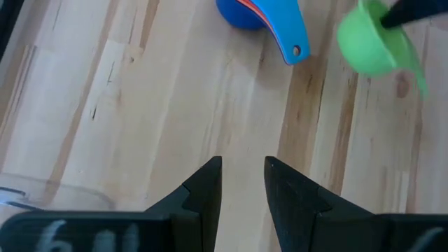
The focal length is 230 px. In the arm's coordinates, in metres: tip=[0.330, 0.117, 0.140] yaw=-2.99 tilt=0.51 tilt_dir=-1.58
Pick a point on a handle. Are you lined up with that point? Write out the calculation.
Handle: at (288, 37)
Spot straight below the gripper: (223, 165)
Offset right in the image ≈ 0.062 m
Offset up in the image ≈ 0.128 m
Image right, in the arm's axes = (cos(yaw), sin(yaw)) = (cos(-2.99), sin(-2.99)) = (-0.989, -0.151)
Image up, in the arm's axes = (-sin(yaw), cos(yaw)) = (0.151, -0.989)
Move = offset right × image right + offset up × image up = 0.062 × (-0.989, -0.151) + 0.128 × (0.151, -0.989) = (-0.042, -0.136) m
New position = tip + move = (0.330, 0.117) + (-0.042, -0.136) = (0.288, -0.019) m
Distance to move = √((-0.042)² + (-0.136)²) = 0.142 m
Lined up (within 0.02 m)? 0.142 ≥ 0.02, so no
